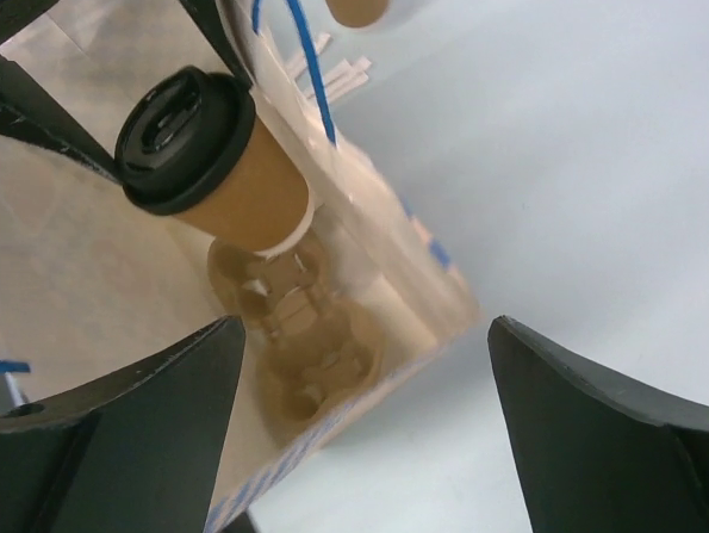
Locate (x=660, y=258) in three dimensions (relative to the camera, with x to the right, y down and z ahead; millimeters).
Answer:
(281, -8, 417)

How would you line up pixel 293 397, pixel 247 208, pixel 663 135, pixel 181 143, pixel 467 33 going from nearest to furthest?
pixel 181 143 < pixel 247 208 < pixel 293 397 < pixel 663 135 < pixel 467 33

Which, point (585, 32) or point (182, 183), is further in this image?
point (585, 32)

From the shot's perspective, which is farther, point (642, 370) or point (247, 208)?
point (642, 370)

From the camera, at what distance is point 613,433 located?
0.07 meters

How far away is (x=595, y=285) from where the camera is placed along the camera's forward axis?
1.377ft

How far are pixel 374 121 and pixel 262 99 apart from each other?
0.24 metres

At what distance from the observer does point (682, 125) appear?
44.3 cm

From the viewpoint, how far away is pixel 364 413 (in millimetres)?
418

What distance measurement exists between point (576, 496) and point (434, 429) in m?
0.34

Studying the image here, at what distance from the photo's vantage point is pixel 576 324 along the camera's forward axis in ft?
1.36

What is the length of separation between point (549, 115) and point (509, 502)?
1.206 ft

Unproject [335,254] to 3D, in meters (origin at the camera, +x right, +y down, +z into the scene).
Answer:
(-0.019, -0.013, 0.459)

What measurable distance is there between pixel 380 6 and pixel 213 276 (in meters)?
0.33

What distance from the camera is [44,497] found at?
62 millimetres

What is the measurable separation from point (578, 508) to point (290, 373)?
329 millimetres

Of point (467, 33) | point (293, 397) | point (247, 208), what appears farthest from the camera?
point (467, 33)

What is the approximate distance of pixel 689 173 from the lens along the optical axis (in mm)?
431

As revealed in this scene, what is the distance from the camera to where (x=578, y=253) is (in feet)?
1.41

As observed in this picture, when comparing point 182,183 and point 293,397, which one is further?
point 293,397

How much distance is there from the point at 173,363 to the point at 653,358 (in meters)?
0.43

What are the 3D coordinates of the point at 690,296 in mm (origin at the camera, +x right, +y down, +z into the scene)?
(301, 27, 406)

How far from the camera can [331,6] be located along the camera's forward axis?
481 mm
